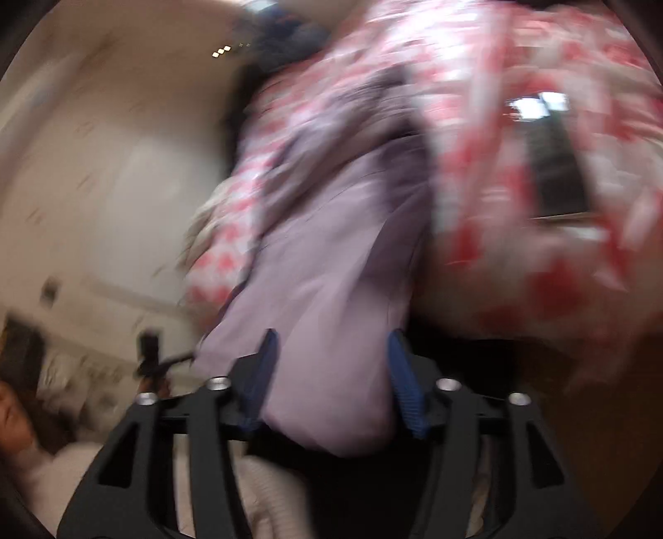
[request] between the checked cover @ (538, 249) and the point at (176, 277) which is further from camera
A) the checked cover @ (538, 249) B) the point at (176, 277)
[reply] B
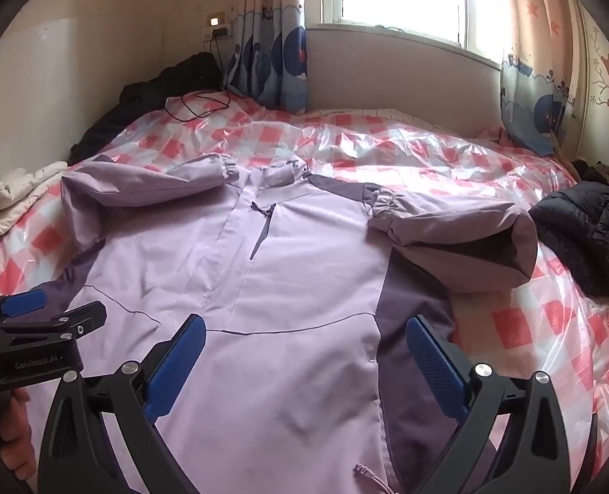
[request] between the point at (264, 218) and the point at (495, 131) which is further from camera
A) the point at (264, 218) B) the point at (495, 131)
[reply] B
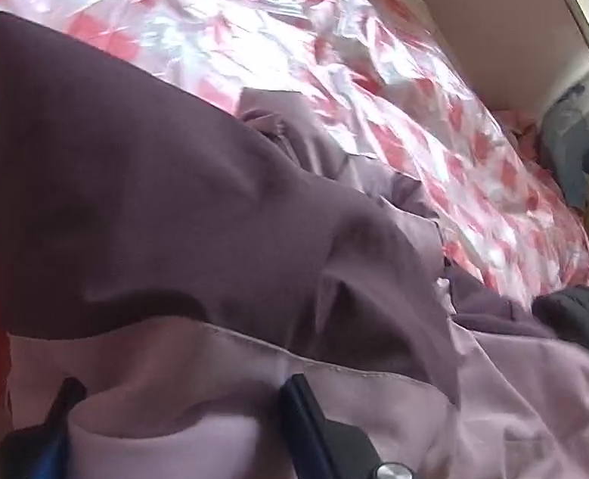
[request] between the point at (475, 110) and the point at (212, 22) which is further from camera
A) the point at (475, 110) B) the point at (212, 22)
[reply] A
